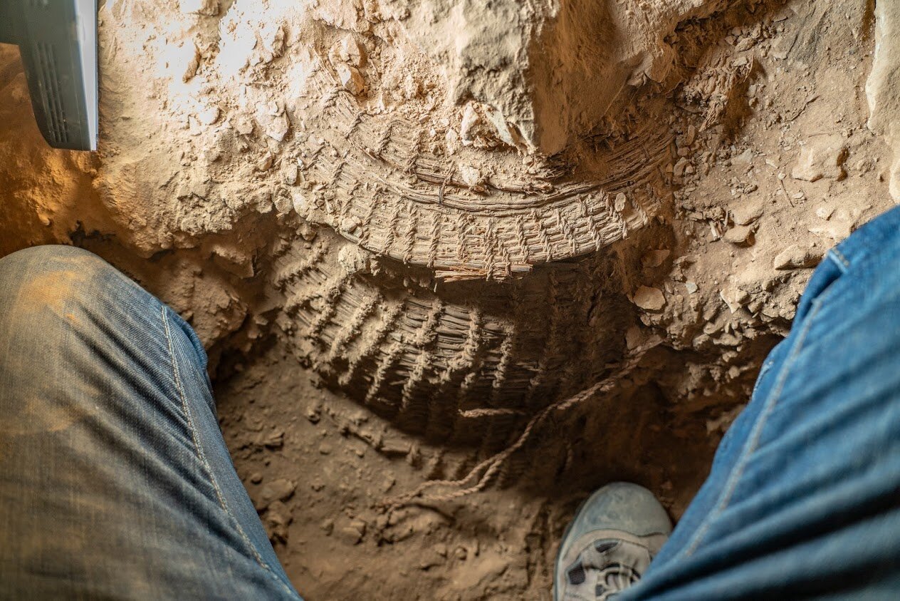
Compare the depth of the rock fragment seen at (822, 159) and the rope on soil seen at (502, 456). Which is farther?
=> the rope on soil
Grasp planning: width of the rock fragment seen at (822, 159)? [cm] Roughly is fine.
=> 4 cm
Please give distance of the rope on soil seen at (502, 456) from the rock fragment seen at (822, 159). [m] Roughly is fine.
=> 0.43 m
